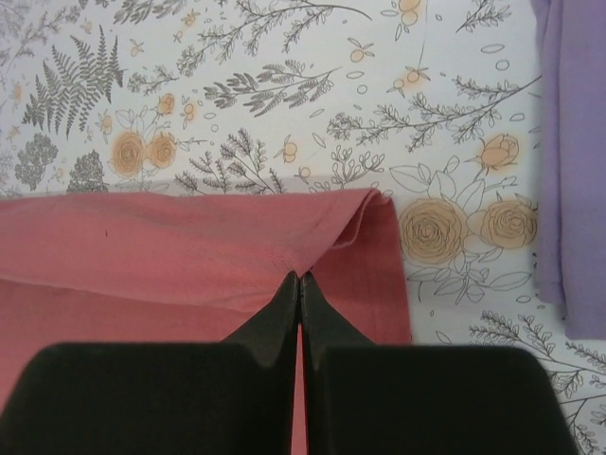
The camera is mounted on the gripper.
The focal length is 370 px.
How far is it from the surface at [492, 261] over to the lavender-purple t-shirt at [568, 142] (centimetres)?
6.8 cm
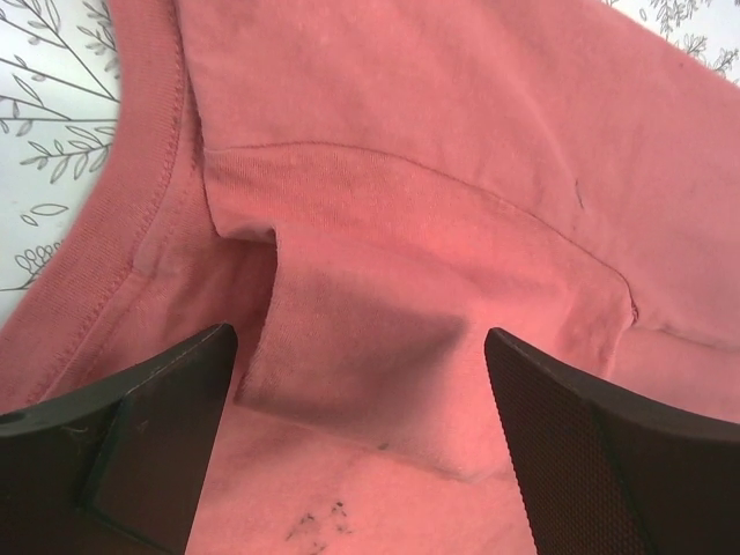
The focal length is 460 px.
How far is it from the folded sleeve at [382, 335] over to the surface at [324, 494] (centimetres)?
8.1 cm
